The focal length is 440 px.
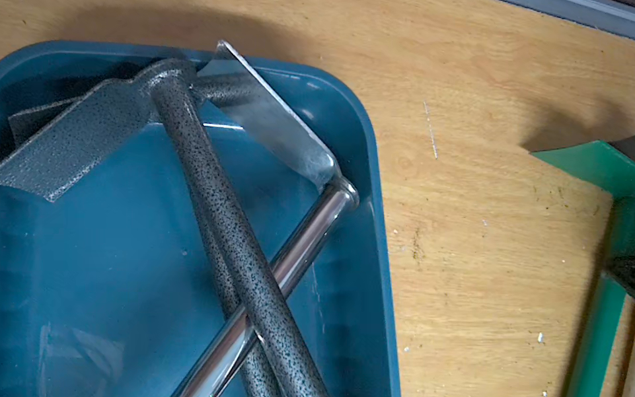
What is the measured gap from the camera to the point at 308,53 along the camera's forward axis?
39.5 centimetres

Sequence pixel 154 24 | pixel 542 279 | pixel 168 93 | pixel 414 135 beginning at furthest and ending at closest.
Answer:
pixel 542 279 → pixel 414 135 → pixel 154 24 → pixel 168 93

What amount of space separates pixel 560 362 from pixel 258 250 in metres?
0.340

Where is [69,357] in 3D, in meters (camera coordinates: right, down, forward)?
(-0.164, 0.099, 0.269)

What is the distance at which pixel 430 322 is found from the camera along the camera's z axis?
0.397 metres

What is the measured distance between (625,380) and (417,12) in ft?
1.228

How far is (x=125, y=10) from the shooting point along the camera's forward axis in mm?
331

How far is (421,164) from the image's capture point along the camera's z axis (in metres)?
0.422

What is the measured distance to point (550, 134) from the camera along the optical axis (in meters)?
0.496

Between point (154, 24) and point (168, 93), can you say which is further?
point (154, 24)

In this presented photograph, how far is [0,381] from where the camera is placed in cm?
23.7

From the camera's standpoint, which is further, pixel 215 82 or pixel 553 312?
pixel 553 312

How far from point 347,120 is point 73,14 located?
21.9 centimetres

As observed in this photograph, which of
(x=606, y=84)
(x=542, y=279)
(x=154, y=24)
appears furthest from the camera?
(x=606, y=84)

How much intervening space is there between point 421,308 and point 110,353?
0.830 ft

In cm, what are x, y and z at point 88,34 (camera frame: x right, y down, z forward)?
(-17.5, -11.7, 31.5)

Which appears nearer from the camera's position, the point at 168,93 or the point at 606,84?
the point at 168,93

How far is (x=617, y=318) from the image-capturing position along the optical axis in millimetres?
452

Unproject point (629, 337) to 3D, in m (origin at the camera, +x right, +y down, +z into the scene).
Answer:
(0.294, 0.127, 0.483)

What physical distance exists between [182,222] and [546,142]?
1.231 ft

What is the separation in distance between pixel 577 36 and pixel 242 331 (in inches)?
19.25

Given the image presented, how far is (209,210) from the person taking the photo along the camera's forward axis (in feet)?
0.821

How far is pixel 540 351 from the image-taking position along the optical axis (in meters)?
0.442
